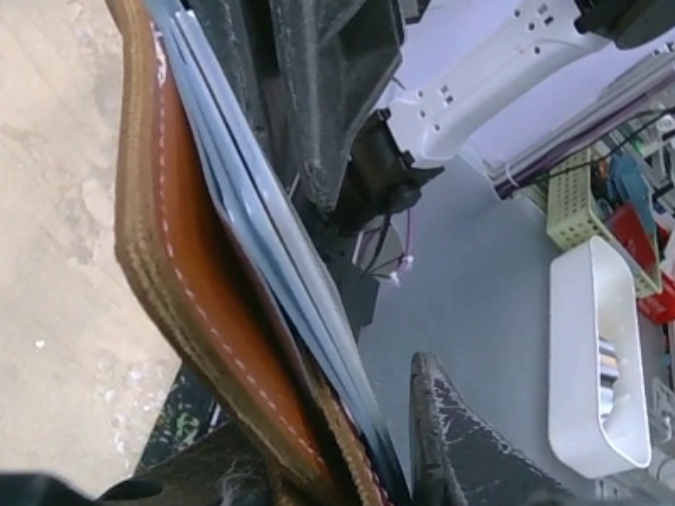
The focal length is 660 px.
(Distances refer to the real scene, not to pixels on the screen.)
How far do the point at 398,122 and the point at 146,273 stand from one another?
549 mm

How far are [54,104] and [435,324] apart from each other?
1.426 ft

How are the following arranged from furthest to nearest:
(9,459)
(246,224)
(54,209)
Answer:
1. (54,209)
2. (9,459)
3. (246,224)

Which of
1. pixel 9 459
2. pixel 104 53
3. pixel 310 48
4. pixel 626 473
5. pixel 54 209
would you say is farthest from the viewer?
pixel 626 473

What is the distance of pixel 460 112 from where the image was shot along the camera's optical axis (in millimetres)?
558

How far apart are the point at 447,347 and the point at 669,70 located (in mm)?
444

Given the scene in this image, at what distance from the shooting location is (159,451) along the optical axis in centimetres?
49.5

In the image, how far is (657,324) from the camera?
3121 millimetres

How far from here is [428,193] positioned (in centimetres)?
84.8

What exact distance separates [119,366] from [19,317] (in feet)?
0.247

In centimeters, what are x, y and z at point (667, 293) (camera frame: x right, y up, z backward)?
(157.0, -19.3, -298.0)

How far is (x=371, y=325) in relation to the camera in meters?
0.675

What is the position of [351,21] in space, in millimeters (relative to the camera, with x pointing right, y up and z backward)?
(4, 65, -185)

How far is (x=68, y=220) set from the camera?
53.0 cm

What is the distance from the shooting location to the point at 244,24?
0.498 ft

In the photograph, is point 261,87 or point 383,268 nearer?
point 261,87

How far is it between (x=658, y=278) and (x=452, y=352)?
1.546 feet

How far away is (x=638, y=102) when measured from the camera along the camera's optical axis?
2.676 ft

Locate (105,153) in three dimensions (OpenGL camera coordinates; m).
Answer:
(-0.195, 0.085, -0.580)

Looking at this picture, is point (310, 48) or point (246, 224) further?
point (310, 48)

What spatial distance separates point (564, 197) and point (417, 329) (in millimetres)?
429

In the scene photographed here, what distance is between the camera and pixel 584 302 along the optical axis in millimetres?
847

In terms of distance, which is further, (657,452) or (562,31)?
(657,452)
